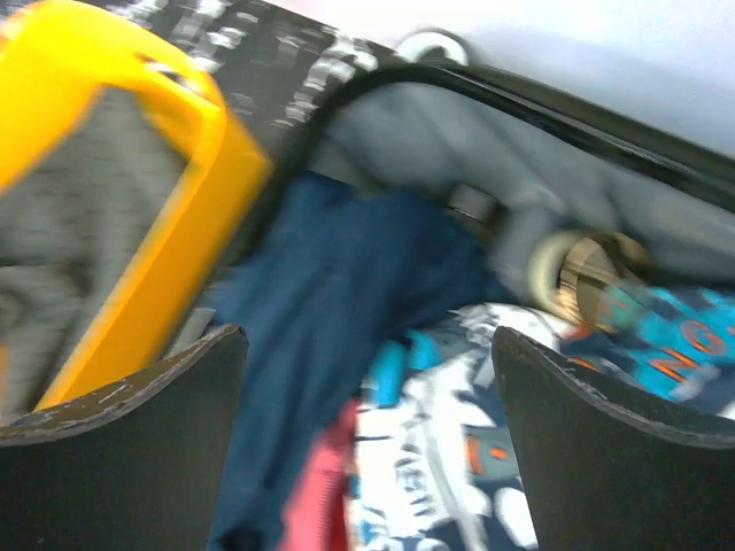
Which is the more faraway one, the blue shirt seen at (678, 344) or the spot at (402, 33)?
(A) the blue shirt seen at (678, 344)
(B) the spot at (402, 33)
B
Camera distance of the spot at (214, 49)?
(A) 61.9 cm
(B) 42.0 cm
B
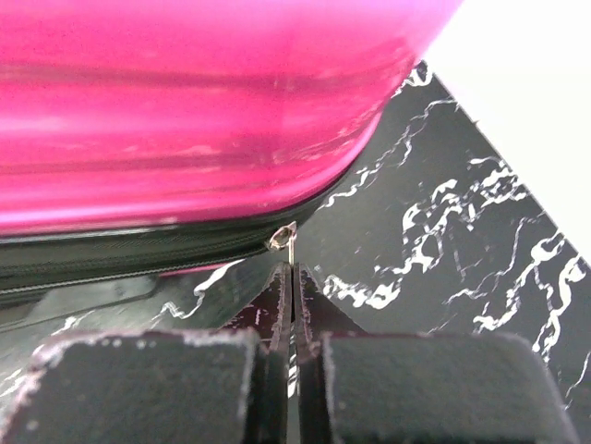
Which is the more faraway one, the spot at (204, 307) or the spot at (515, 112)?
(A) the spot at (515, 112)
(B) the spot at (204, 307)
A
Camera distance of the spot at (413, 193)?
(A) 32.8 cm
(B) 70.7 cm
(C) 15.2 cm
A
